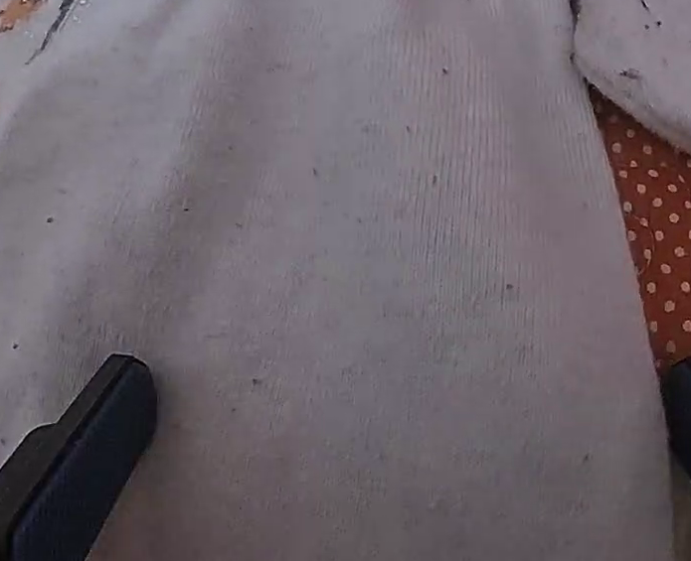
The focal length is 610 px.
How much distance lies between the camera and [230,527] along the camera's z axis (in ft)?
0.329

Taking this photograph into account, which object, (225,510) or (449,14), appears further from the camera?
(449,14)

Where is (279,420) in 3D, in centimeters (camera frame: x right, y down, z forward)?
(-1.2, 2.5, 10.5)

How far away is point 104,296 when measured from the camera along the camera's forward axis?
11.4 cm

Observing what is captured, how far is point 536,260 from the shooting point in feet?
0.350

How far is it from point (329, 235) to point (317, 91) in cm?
3.3

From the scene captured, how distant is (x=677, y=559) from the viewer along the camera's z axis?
90mm

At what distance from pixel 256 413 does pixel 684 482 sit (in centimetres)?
7.8

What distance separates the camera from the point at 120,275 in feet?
0.378

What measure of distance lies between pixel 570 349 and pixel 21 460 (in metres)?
0.091

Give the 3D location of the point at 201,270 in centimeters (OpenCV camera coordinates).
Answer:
(-2.8, -0.1, 11.5)

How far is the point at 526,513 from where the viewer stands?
0.094 m

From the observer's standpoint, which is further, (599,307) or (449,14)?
(449,14)

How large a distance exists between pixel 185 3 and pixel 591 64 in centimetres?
9.9

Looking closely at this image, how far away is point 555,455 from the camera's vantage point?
0.314 feet

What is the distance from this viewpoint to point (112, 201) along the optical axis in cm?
12.1

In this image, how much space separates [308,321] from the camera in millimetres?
110

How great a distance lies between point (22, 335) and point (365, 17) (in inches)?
3.99

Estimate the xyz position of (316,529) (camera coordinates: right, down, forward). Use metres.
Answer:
(-0.006, 0.043, 0.099)

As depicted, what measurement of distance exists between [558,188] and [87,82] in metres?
0.113
